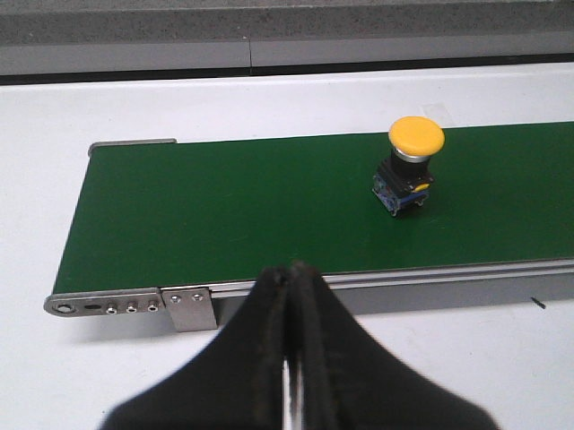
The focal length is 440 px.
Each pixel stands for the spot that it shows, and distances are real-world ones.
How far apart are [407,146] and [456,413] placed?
0.278 m

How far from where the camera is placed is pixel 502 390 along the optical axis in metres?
0.340

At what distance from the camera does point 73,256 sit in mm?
338

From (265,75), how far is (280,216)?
311 mm

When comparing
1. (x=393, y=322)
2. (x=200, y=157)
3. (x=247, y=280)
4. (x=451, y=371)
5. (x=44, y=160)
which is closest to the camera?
(x=247, y=280)

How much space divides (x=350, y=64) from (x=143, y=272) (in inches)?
16.64

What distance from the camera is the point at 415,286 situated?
0.400 m

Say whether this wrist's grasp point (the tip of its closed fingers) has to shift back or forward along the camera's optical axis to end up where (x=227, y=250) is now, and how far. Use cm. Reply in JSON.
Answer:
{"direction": "forward", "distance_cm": 22.4}

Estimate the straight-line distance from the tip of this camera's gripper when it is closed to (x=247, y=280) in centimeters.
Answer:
21.1

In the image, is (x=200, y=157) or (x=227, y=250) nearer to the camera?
(x=227, y=250)

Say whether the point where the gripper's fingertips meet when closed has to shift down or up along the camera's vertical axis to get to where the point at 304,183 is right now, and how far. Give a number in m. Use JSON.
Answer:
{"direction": "up", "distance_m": 0.045}

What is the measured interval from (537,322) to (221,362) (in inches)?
15.35

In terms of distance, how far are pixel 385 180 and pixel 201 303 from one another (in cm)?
17.1

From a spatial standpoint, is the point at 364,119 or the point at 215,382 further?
the point at 364,119

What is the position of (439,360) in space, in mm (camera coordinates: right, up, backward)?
(121, -131, -354)

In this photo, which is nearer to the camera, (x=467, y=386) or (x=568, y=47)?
(x=467, y=386)

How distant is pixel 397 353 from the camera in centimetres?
35.8

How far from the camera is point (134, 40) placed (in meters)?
0.558

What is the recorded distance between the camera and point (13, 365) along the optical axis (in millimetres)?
345

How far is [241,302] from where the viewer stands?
0.384 metres

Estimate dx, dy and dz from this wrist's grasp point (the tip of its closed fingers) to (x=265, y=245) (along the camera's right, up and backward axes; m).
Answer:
(-0.017, -0.005, -0.227)

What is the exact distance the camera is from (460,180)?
39.1 centimetres

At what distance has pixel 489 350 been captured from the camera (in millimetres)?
361

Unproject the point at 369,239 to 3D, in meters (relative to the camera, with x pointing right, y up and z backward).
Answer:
(0.065, -0.034, -0.348)

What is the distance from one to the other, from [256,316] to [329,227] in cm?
27.5

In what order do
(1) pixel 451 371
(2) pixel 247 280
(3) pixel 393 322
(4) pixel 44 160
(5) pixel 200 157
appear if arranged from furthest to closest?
(4) pixel 44 160 → (5) pixel 200 157 → (3) pixel 393 322 → (1) pixel 451 371 → (2) pixel 247 280

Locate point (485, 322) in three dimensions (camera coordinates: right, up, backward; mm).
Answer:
(167, -107, -376)
